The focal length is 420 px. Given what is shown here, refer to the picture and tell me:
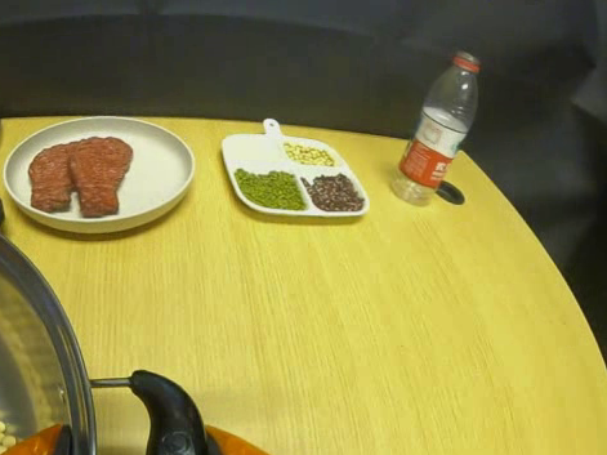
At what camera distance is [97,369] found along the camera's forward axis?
0.248 meters

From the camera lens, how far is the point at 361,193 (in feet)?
1.593

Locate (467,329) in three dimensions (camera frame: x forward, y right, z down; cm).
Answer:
(38.8, 17.5, 10.5)

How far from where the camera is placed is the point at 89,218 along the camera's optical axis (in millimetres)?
344

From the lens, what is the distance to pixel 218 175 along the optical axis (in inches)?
18.26

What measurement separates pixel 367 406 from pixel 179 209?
0.274 m

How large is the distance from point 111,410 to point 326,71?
0.535 metres

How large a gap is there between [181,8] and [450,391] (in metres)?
0.543

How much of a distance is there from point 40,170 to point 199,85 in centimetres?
26.0

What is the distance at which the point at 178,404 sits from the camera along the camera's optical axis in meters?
0.115

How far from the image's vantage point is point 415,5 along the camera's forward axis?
509 mm

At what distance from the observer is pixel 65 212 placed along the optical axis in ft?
1.120

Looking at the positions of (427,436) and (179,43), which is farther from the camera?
(179,43)

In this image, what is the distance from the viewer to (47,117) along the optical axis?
0.475 meters

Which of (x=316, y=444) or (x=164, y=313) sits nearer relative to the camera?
(x=316, y=444)

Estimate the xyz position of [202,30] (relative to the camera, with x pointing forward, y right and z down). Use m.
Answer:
(0.468, -0.101, -0.286)
